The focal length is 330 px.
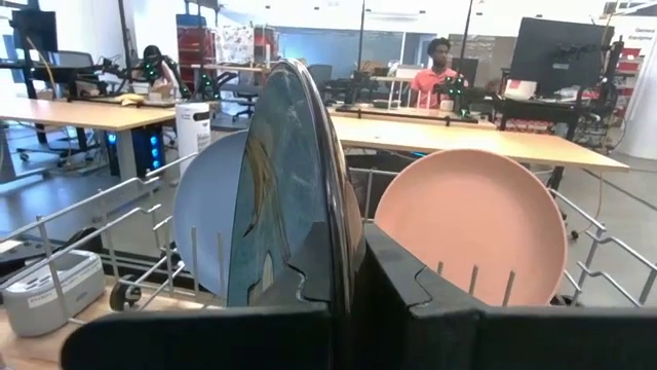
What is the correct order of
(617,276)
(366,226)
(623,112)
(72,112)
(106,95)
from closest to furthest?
(366,226)
(617,276)
(72,112)
(106,95)
(623,112)

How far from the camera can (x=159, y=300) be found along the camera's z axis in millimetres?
438

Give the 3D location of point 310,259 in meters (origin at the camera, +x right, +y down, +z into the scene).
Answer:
(-0.004, 0.017, 0.076)

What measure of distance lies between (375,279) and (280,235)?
0.078 m

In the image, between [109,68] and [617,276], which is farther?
[109,68]

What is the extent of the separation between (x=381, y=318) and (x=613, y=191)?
14.742ft

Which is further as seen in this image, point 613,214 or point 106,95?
point 106,95

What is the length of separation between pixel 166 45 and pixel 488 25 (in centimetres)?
362.0

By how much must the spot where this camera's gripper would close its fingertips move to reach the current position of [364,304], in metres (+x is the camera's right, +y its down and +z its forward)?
(-0.001, 0.010, -0.029)

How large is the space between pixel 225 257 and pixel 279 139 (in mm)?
303

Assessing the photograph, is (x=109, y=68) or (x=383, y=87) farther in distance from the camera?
(x=109, y=68)

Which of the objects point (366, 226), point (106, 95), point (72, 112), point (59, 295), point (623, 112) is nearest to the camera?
point (366, 226)

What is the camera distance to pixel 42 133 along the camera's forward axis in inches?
145.44

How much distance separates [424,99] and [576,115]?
1.062m

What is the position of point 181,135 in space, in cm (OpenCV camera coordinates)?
(-75.0, -24.9, 172.3)

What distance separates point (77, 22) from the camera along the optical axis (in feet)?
12.066

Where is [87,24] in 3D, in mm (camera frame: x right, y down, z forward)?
(-2687, -1790, 3725)

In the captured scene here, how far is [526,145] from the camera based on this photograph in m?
1.818

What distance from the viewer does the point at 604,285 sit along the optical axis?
6.296 feet

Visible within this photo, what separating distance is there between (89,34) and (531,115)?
14.979ft

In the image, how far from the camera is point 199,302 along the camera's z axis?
0.436 m

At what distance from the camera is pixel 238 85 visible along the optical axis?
4.531 m

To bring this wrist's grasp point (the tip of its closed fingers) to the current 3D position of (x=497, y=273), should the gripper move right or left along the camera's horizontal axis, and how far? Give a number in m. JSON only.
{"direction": "right", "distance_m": 0.171}

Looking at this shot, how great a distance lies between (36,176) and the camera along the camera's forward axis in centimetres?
326.2

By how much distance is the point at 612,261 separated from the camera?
7.152ft

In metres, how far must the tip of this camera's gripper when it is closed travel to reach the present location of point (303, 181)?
0.031

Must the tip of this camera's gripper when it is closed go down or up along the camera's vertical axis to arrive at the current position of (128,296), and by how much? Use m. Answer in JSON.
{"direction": "down", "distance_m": 0.118}
